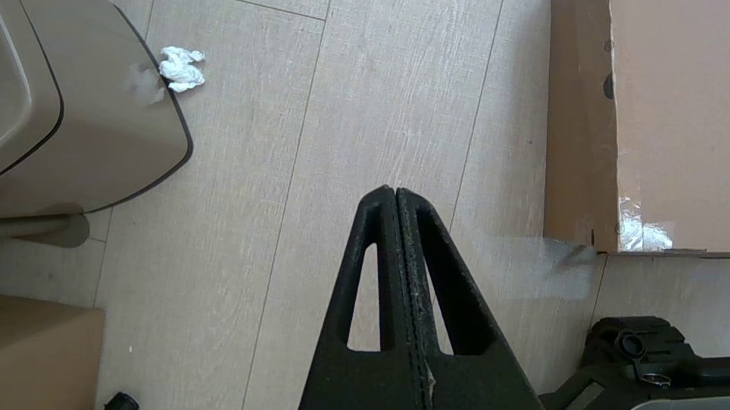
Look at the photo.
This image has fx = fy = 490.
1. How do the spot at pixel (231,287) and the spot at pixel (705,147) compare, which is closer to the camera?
The spot at pixel (705,147).
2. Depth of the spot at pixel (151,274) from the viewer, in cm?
65.5 cm.
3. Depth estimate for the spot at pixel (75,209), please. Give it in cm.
59.2 cm.
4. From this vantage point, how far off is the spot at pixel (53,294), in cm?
65.7 cm.
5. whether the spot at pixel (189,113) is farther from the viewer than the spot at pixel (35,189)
Yes.
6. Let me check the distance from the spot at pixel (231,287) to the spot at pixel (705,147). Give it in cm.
57.3 cm.
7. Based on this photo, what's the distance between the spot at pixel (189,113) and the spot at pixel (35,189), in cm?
25.9 cm.
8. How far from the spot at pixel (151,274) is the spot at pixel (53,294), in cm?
14.4 cm.
